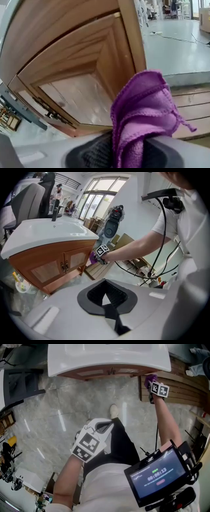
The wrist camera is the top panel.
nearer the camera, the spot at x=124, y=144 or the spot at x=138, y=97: The spot at x=124, y=144
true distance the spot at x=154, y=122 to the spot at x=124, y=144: 45 mm
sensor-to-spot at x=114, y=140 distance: 98 mm
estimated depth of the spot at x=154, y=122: 89 mm
